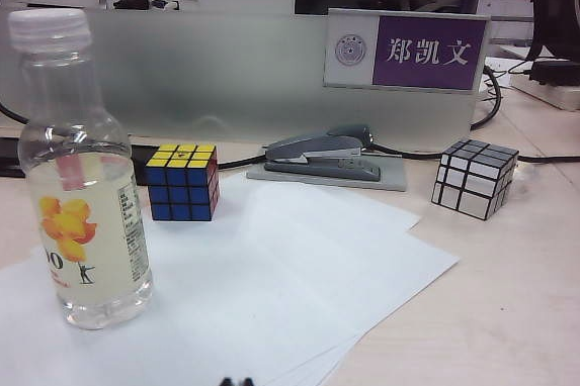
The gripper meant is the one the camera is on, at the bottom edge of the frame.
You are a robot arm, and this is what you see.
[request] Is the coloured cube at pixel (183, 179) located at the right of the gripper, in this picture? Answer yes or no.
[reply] No
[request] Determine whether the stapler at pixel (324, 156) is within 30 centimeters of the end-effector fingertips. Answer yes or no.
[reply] No
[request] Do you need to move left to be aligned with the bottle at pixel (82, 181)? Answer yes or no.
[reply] Yes
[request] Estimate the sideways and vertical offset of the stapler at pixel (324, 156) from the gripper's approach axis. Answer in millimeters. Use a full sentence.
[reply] To center the stapler at pixel (324, 156) on the tool axis, the gripper moves 52 millimeters right and 145 millimeters down.
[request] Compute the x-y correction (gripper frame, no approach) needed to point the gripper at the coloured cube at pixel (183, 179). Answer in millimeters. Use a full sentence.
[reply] The sideways and vertical offset from the gripper's axis to the coloured cube at pixel (183, 179) is 86 millimeters left and 119 millimeters down.
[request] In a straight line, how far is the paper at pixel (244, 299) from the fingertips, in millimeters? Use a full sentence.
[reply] The straight-line distance between the gripper tips and the paper at pixel (244, 299) is 252 millimeters.
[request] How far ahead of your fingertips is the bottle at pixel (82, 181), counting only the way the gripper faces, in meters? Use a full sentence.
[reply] Along where the gripper points, the separation between its tips and the bottle at pixel (82, 181) is 0.170 meters.
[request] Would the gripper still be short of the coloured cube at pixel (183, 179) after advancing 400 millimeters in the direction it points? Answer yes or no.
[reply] No
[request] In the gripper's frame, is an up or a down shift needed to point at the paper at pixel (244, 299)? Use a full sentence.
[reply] In the tool frame, pointing straight at the paper at pixel (244, 299) requires the gripper to move down.
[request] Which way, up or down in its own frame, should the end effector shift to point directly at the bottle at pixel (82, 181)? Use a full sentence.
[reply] In the gripper's frame, pointing straight at the bottle at pixel (82, 181) requires the gripper to move down.
